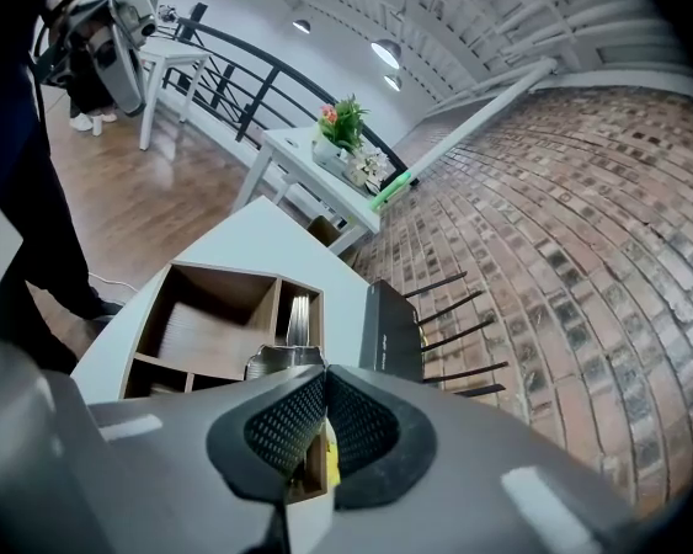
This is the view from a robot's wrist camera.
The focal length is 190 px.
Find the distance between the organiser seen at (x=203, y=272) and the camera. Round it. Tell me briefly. That's 0.15 metres.
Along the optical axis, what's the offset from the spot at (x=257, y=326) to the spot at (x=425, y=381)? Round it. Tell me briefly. Around 0.22 metres deeper.
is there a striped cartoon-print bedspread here no
